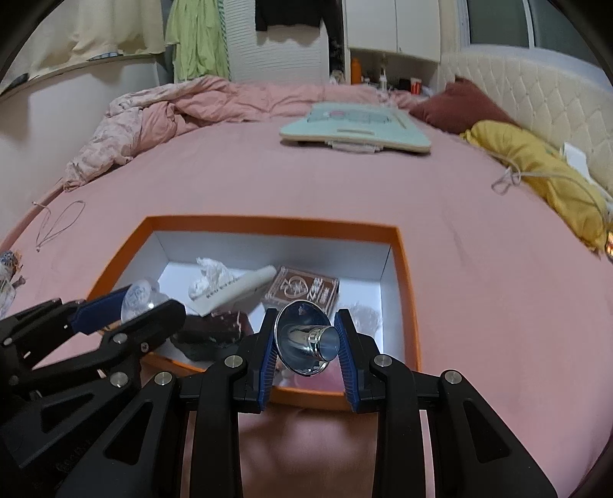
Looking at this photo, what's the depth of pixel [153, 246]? 21.2 cm.
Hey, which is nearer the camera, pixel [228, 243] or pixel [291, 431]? Pixel [291, 431].
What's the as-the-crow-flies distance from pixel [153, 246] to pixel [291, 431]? 21.6 cm.
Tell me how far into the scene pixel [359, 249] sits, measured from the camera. 19.1 cm.
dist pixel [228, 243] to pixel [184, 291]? 6.8 cm.
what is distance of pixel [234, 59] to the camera 104.9 cm.
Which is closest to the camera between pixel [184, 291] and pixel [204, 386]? Pixel [204, 386].
